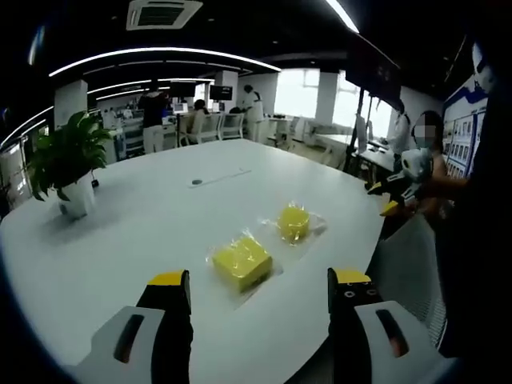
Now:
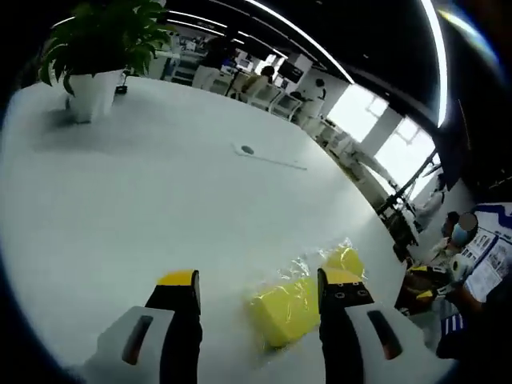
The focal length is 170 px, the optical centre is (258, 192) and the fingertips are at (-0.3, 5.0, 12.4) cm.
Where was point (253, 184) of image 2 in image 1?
[206, 201]
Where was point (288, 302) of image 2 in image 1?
[234, 256]
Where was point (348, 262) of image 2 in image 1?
[282, 218]
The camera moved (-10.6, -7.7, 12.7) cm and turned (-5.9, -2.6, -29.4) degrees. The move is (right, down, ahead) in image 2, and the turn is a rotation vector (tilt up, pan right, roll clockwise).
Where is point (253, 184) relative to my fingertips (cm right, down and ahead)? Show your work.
In image 1: (206, 201)
Lens distortion: too large to triangulate
Depth by eye ≈ 36.8 cm
Right of the camera = (x - centre x) · depth / focal length = (253 - 258) · 36.8 / 170 = -1.1 cm
Down from the camera = (y - centre y) · depth / focal length = (184 - 192) · 36.8 / 170 = -1.7 cm
Offset = (right, down, depth) - fingertips = (-1.1, -1.7, 36.8) - (-0.3, 5.0, 12.4) = (-0.8, -6.7, 24.4) cm
Between the fingers? no
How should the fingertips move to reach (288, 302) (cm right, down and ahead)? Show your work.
In image 1: (234, 256)
Lens distortion: too large to triangulate
Depth by eye ≈ 16.4 cm
Right of the camera ≈ 3.4 cm
Down from the camera ≈ 12.8 cm
Offset = (right, down, depth) - fingertips = (3.4, 12.8, 16.4) - (-0.3, 5.0, 12.4) = (3.7, 7.8, 4.0) cm
Between the fingers? no
